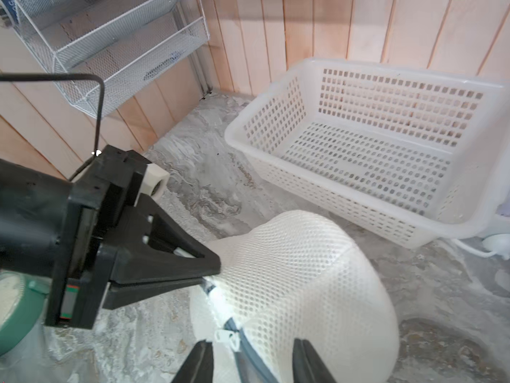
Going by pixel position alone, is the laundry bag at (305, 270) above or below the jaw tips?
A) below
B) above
B
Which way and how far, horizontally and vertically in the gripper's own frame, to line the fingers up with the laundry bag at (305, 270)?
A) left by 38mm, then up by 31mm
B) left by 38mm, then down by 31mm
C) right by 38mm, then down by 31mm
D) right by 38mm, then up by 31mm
C
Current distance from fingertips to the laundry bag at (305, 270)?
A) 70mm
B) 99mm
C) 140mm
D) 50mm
B
